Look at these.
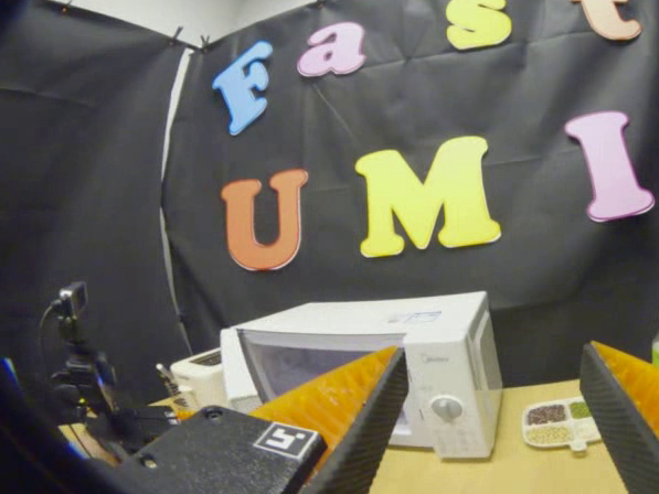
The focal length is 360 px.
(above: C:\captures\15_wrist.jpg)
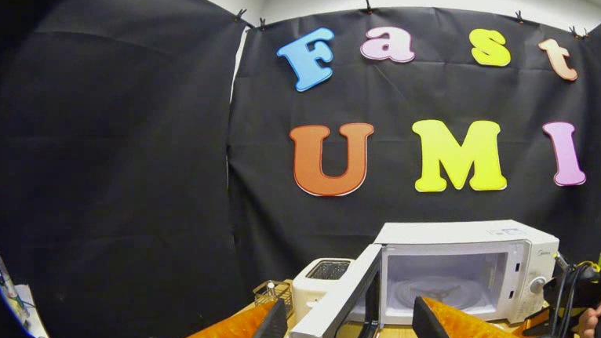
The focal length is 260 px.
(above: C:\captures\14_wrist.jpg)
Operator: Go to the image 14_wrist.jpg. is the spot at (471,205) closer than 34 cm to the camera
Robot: nope
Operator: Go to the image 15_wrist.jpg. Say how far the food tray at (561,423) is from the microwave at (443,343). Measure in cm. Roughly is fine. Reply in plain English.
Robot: Approximately 29 cm.
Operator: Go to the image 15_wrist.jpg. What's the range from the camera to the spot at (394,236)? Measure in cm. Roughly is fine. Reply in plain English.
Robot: 88 cm, roughly.
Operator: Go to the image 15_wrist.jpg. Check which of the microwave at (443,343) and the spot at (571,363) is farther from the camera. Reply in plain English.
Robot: It's the spot at (571,363).
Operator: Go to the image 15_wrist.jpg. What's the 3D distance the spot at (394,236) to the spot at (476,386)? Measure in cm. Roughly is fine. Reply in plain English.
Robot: Looks like 53 cm.
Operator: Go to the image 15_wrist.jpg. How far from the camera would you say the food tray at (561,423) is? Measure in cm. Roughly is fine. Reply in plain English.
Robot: Maybe 42 cm.
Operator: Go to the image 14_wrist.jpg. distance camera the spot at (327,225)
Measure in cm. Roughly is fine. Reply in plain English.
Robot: Roughly 90 cm from the viewpoint.
